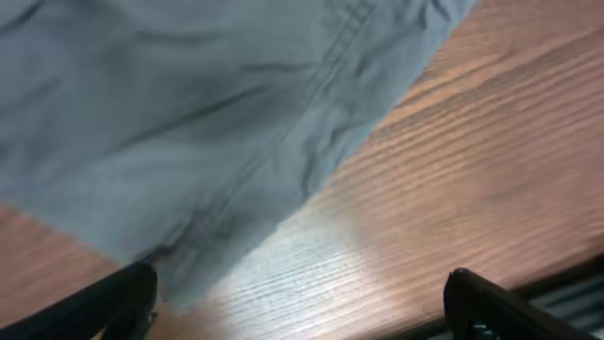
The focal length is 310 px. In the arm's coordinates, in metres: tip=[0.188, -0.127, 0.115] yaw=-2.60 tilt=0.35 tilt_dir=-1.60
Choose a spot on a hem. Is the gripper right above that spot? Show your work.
Hem: at (267, 194)
Going straight down, the gripper lands at: (267, 190)
Error right in the picture: about 0.001 m
Error up in the picture: about -0.003 m
Picture right, in the arm's axes = (cos(yaw), sin(yaw)) = (cos(-2.60), sin(-2.60)) = (-0.857, -0.516)
Picture up, in the arm's axes = (-sin(yaw), cos(yaw)) = (0.516, -0.857)
Move = error right * picture right + error up * picture up = 0.001 * (-0.857, -0.516) + (-0.003) * (0.516, -0.857) = (-0.002, 0.002) m
Target = tip + move = (0.188, -0.127) + (-0.002, 0.002) = (0.186, -0.125) m
Distance to move = sqrt((-0.002)^2 + 0.002^2) = 0.003 m
Lined up (within 0.02 m)? 0.003 < 0.02, so yes
